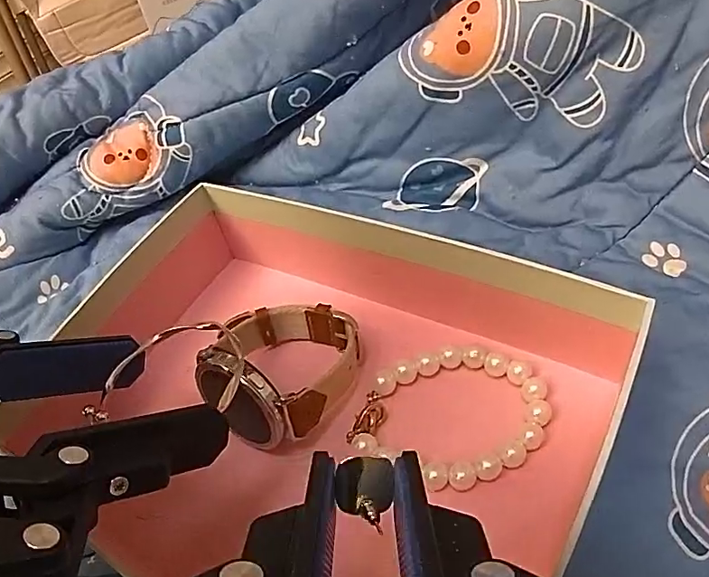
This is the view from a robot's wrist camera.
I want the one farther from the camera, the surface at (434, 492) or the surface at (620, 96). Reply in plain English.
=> The surface at (620, 96) is further.
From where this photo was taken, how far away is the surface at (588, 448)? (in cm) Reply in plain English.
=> The depth is 18.0 cm.
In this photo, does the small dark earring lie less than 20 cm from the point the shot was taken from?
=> yes
